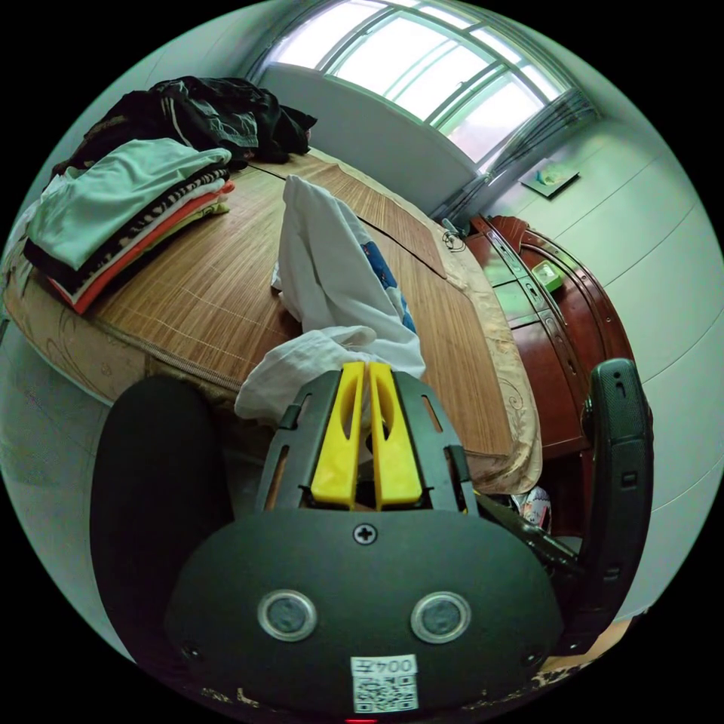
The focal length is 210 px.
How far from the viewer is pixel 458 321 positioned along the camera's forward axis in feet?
3.929

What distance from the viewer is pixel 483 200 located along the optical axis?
2722 mm

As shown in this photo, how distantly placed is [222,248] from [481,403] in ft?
3.956

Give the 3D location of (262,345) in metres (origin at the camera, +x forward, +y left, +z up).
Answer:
(0.470, 0.250, 0.053)

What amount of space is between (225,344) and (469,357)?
107.9cm

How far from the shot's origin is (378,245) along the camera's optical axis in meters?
1.046

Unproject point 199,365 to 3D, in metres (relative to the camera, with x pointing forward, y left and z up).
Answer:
(0.363, 0.351, 0.006)

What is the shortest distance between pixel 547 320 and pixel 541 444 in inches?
39.43

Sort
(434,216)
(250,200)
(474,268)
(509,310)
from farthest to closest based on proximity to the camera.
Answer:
(434,216) > (474,268) > (509,310) > (250,200)

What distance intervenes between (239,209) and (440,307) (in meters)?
1.104

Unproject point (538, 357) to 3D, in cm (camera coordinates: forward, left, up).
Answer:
(128.0, -127.8, 8.2)

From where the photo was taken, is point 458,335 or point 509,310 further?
point 509,310

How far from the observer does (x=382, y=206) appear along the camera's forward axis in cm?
149.8

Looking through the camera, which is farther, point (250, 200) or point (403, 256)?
point (403, 256)

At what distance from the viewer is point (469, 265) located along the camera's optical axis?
6.417 ft

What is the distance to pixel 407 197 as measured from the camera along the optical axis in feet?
9.272

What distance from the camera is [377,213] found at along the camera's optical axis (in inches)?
52.33

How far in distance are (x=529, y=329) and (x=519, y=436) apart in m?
0.951

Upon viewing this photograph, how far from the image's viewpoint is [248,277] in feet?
1.725

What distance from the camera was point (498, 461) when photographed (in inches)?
32.65

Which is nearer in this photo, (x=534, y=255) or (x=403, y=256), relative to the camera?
(x=403, y=256)

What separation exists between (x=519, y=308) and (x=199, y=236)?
7.152 feet

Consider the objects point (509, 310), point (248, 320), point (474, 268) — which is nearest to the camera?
point (248, 320)
